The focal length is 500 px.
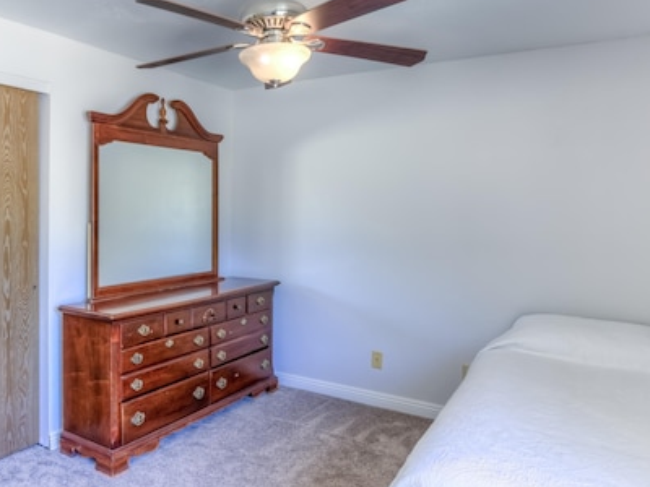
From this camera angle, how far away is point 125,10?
230 cm

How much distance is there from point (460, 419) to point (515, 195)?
178 cm

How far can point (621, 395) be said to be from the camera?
1.94m

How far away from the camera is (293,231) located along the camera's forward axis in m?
3.77

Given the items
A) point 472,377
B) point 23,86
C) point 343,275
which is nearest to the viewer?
point 472,377

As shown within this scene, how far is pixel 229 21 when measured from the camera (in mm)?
1636

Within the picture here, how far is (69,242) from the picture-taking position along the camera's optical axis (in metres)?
2.81

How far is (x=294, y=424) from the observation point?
3149 mm

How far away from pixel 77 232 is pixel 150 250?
50 centimetres

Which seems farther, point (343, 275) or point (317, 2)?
point (343, 275)

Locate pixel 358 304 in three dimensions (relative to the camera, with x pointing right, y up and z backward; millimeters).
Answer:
(221, -417, -3564)

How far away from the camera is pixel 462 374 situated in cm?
324

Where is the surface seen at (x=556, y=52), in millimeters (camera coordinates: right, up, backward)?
(1314, 1097, -2927)

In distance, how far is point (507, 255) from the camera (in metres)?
3.10

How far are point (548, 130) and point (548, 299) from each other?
3.19ft

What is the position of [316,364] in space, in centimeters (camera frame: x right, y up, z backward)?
(-8, -88, -375)

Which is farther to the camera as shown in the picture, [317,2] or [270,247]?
[270,247]

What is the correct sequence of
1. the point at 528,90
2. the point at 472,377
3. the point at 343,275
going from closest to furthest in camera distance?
1. the point at 472,377
2. the point at 528,90
3. the point at 343,275

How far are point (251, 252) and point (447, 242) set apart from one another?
5.03 feet

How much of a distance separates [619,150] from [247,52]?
7.12 feet

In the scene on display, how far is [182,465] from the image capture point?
2.62 m

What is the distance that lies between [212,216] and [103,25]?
158 centimetres

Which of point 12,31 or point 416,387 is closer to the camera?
point 12,31
